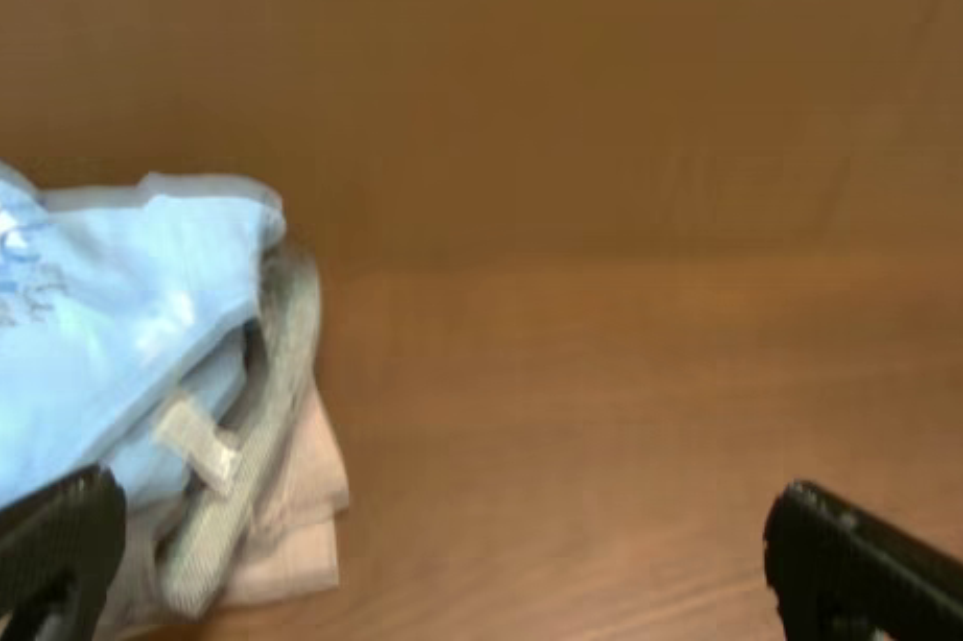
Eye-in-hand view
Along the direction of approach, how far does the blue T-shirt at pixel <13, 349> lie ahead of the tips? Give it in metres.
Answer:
0.179 m.
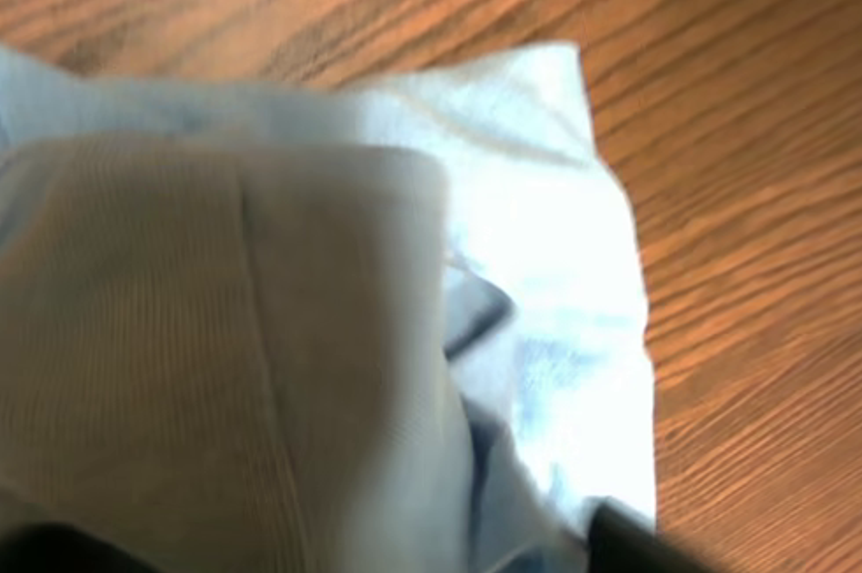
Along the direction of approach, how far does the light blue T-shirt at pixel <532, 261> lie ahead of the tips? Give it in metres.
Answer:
0.077 m.
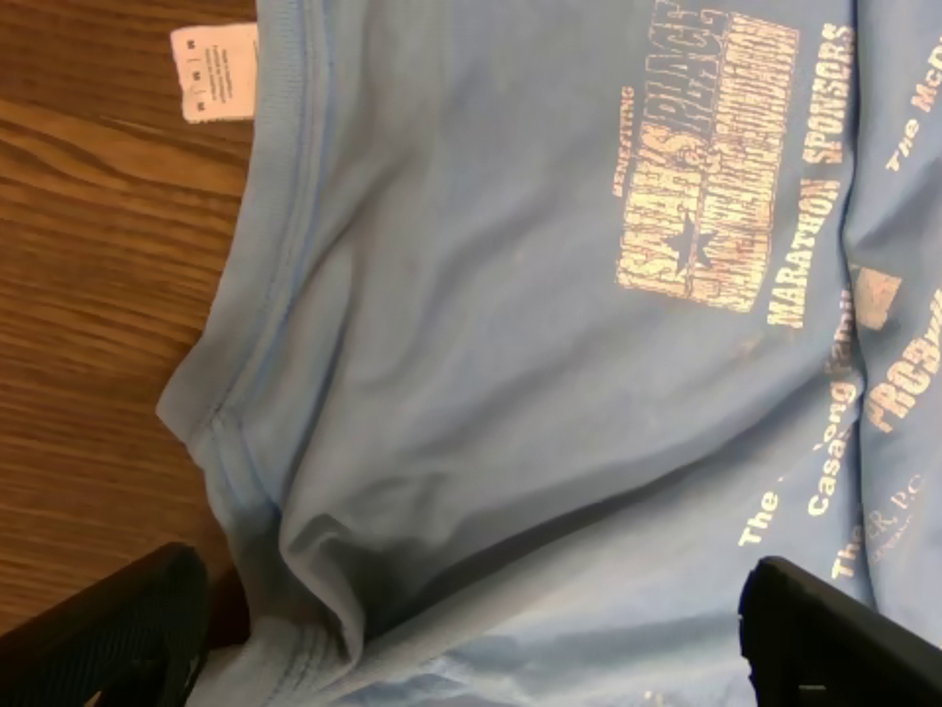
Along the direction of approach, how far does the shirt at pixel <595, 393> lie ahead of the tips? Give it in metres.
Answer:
0.116 m.
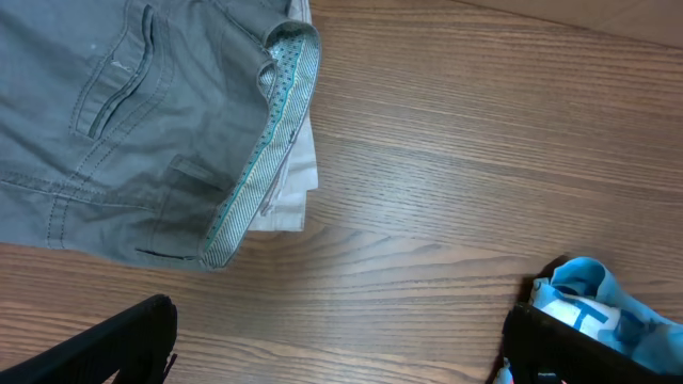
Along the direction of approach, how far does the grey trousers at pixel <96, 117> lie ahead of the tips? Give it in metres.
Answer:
0.175 m.
